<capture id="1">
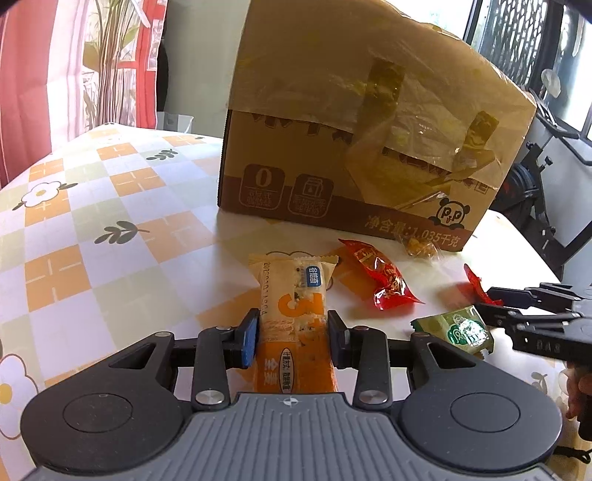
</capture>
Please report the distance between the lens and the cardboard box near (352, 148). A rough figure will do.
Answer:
Roughly 8 inches
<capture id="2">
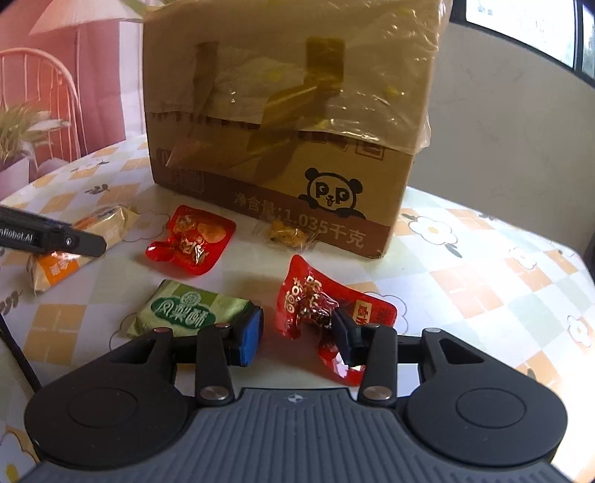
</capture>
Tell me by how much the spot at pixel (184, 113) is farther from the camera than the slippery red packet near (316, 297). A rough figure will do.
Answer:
Roughly 3 inches
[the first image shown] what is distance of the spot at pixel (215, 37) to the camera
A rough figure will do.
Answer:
Roughly 38 inches
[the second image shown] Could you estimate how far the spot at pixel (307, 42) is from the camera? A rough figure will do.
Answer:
Roughly 6 inches
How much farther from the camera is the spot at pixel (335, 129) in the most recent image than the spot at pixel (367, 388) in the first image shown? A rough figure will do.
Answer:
5 inches
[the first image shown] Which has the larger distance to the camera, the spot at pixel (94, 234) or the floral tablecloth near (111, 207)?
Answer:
The floral tablecloth near (111, 207)
